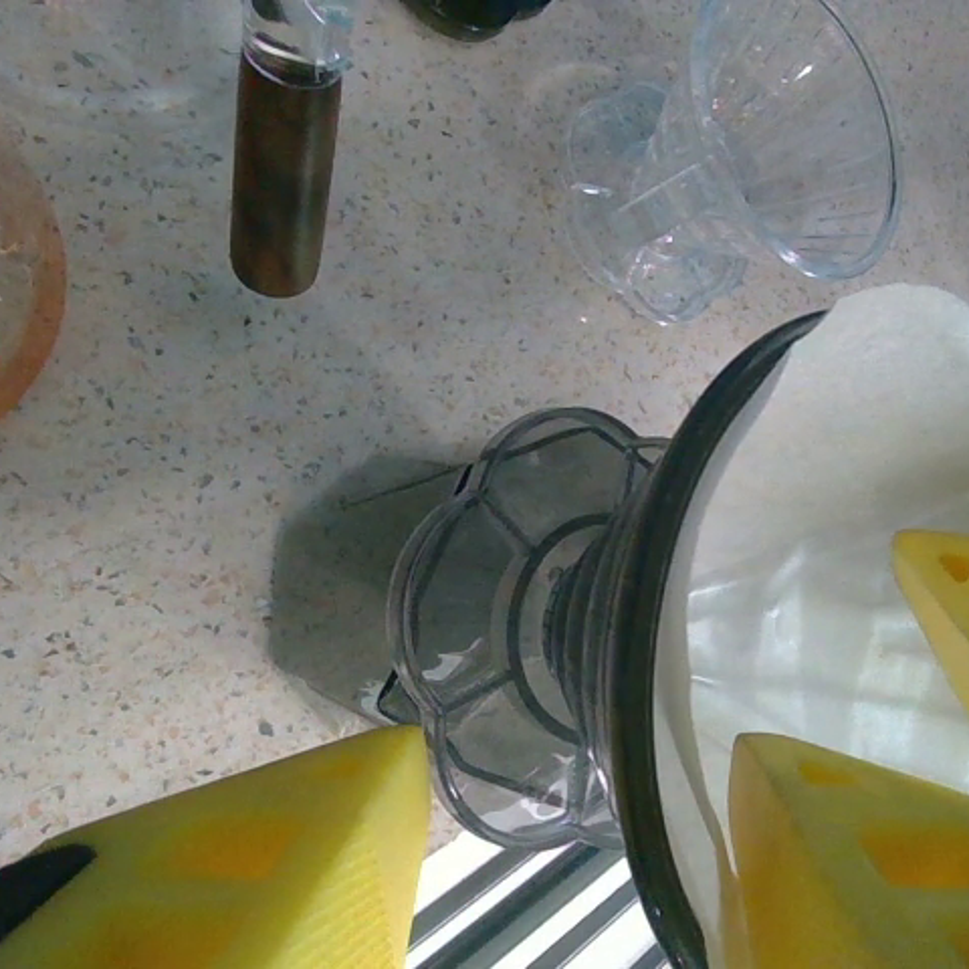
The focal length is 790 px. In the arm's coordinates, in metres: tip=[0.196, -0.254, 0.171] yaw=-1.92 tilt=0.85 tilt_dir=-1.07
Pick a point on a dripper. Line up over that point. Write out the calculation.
Dripper: at (507, 665)
Spot straight below the gripper: (577, 772)
Error right in the picture ≈ 0.025 m (measured in the arm's xy plane; from this camera angle, the point appears left of the landing spot)
Error up in the picture ≈ 0.006 m
Picture right, in the arm's axes = (cos(yaw), sin(yaw)) = (cos(-1.92), sin(-1.92)) = (-0.342, -0.940)
Picture up, in the arm's axes = (-sin(yaw), cos(yaw)) = (0.940, -0.342)
Move = error right × picture right + error up × picture up = 0.025 × (-0.342, -0.940) + 0.006 × (0.940, -0.342) = (-0.003, -0.026) m
Target = tip + move = (0.196, -0.254) + (-0.003, -0.026) = (0.193, -0.280) m
Length of the move = √((-0.003)² + (-0.026)²) = 0.026 m
Lined up to begin with (within 0.02 m)? 0.026 ≥ 0.02, so no
